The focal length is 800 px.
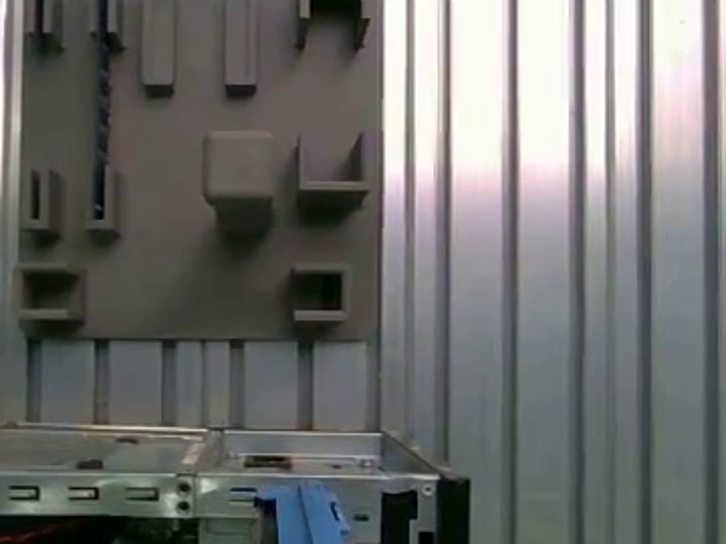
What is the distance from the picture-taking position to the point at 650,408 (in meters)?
0.483

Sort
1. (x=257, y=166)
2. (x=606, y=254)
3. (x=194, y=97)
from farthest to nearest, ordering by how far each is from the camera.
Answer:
(x=606, y=254)
(x=194, y=97)
(x=257, y=166)

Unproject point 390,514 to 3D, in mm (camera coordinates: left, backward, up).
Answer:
(-10, -296, -91)

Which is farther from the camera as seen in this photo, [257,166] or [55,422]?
[55,422]

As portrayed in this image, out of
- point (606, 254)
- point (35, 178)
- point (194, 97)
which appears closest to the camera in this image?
point (35, 178)

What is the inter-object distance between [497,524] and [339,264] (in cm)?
18.0

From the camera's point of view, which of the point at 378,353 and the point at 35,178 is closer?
the point at 35,178

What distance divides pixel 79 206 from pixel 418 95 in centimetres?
20.8

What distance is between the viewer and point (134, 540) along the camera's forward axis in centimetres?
42.2

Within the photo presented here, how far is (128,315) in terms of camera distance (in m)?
0.443

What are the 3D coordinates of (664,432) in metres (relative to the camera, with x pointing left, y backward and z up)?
(-0.175, -0.482, -0.094)

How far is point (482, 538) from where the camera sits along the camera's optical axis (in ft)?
1.520

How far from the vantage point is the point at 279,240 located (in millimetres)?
459

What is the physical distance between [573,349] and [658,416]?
0.063 m

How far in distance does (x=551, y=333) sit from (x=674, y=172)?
0.395 ft

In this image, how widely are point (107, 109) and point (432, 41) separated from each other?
0.194 metres

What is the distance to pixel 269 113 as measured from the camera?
46.2 cm

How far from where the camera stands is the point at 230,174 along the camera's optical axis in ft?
1.055

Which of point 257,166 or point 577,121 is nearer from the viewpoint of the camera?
point 257,166

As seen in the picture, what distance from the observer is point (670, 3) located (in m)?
0.509

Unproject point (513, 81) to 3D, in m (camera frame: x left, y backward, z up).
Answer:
(-0.087, -0.493, 0.111)

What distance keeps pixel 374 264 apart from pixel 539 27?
17.4 centimetres

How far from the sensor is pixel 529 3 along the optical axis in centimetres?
49.9
